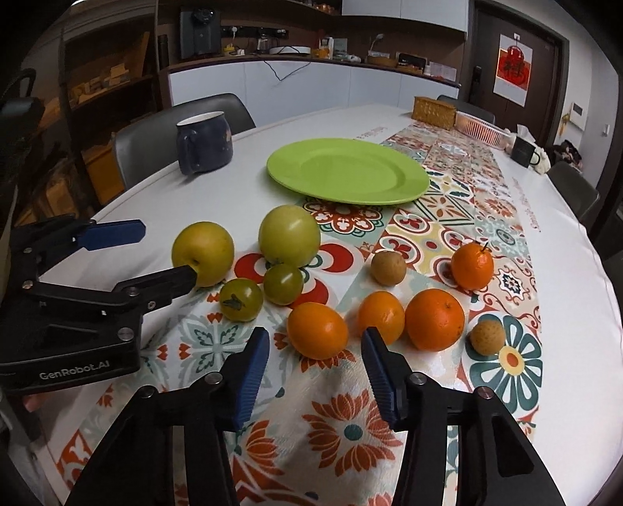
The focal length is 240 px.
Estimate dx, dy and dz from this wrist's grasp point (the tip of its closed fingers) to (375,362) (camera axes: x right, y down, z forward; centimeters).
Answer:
(2.4, 0.3, -3.6)

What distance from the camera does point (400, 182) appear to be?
0.287 m

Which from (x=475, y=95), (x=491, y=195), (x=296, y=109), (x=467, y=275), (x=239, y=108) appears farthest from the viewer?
(x=475, y=95)

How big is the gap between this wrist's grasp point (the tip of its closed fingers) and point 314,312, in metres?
0.012

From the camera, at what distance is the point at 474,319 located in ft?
0.521

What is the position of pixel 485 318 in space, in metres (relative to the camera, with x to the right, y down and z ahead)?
(0.141, 0.041, 0.159)

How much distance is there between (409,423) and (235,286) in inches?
4.81

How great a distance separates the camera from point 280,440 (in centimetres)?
10.6

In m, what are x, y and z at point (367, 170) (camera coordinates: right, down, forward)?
(0.074, -0.139, 0.316)

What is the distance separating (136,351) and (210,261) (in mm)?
90

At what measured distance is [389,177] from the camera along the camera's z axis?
302 millimetres

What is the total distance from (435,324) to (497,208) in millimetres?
297

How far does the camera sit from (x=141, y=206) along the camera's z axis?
26.6 cm

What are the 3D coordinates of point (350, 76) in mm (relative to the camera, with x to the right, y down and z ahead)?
(294, -1585, 1499)

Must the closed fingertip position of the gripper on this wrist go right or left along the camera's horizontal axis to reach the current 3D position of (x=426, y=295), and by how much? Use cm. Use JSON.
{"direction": "right", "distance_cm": 6.8}

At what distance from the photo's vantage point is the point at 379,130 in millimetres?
517

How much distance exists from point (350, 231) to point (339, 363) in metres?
0.129

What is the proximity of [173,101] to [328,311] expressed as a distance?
1004 mm

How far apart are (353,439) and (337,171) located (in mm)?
304

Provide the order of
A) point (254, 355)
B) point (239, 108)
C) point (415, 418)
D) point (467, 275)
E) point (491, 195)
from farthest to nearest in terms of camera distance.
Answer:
1. point (239, 108)
2. point (491, 195)
3. point (467, 275)
4. point (254, 355)
5. point (415, 418)

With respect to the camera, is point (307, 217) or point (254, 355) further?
point (307, 217)

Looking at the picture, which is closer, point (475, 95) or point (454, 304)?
point (454, 304)

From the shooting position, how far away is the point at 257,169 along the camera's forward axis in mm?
324

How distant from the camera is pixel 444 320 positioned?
0.124m

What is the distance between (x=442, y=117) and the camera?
2.156 feet

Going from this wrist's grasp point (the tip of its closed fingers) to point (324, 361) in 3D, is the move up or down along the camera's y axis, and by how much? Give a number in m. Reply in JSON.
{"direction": "down", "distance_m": 0.021}

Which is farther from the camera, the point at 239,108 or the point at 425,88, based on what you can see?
the point at 425,88
